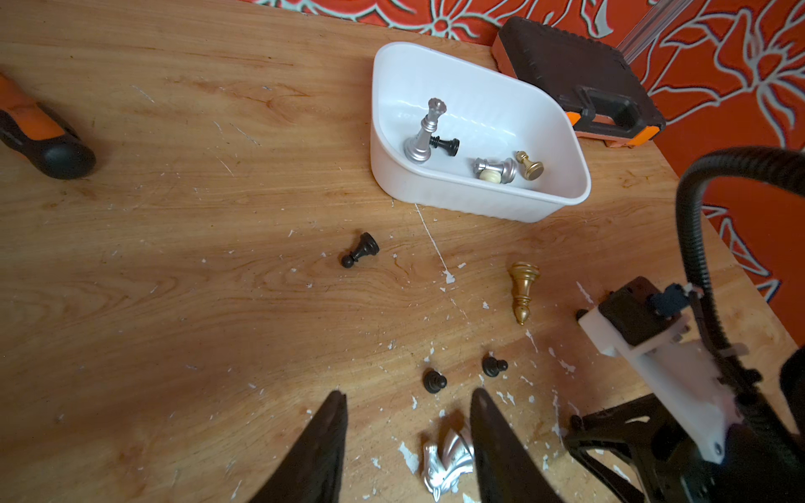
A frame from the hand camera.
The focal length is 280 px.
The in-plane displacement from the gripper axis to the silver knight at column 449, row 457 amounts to 3.0 centimetres to the right and 12.8 centimetres down.
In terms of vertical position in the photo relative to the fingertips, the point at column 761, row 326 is further up.
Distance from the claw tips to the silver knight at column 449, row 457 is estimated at 14.1 centimetres.
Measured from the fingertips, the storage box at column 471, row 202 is 21.9 centimetres away.
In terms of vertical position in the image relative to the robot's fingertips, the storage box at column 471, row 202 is further up.
